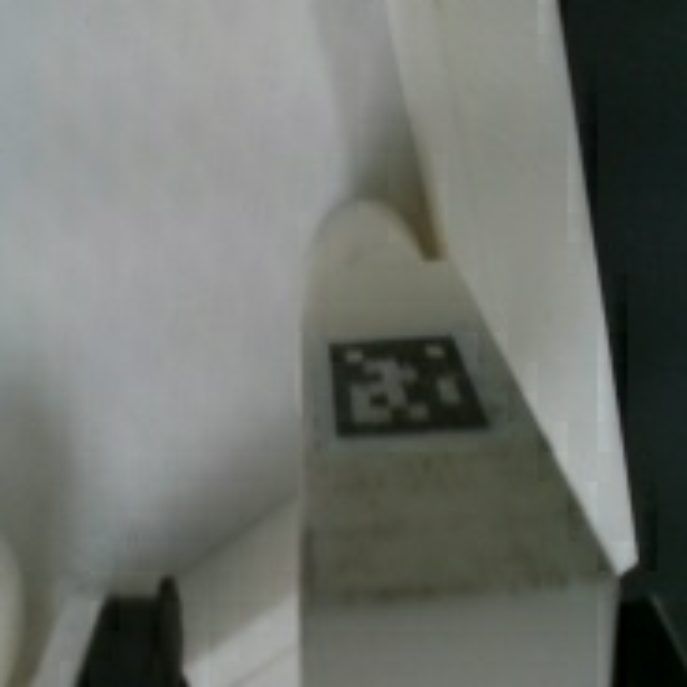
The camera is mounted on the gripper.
[request] In this picture, how far from the camera is pixel column 543, row 252 in inches? Reply in plain English.
[reply] Close to 4.7 inches.
[request] What distance separates pixel column 337, row 173 from the camera in inches? Reply in plain English.
[reply] Around 5.4 inches.
[request] Looking at this photo, would you say pixel column 393, row 561 is nearer to the camera than pixel column 573, row 472? True or false?
[reply] true
[request] Where along the depth axis is pixel column 420, row 177, counting from the camera in inches? Reply in plain English.
[reply] Pixel column 420, row 177 sits about 5.4 inches away.
